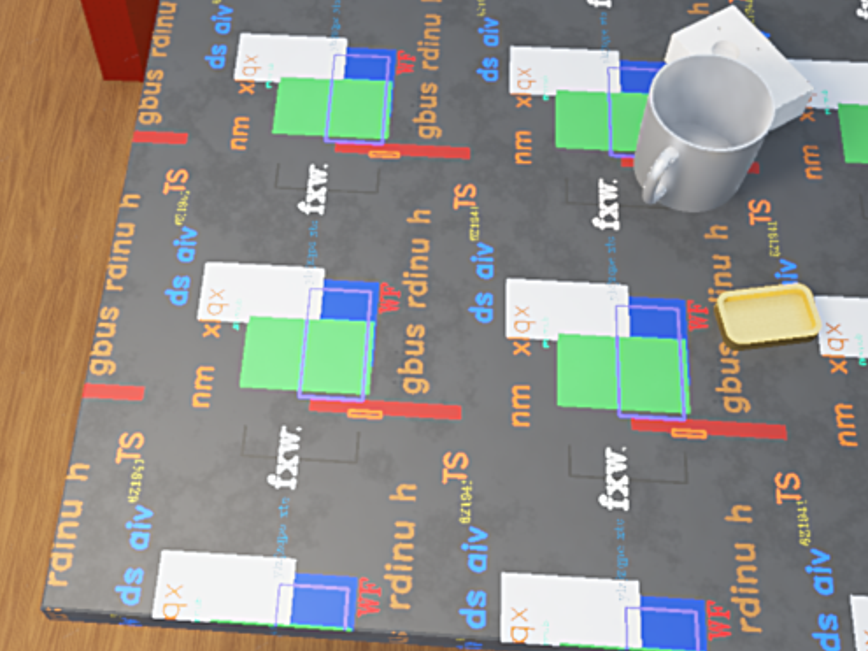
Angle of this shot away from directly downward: 29°
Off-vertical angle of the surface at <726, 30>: 89°
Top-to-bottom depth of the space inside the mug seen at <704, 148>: 8.1cm
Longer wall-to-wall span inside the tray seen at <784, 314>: 6.4cm
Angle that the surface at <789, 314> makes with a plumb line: 90°
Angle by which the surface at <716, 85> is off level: 89°
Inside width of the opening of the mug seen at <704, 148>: 9.1cm
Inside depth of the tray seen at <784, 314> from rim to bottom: 0.8cm
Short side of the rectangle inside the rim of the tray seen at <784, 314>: 3.6cm
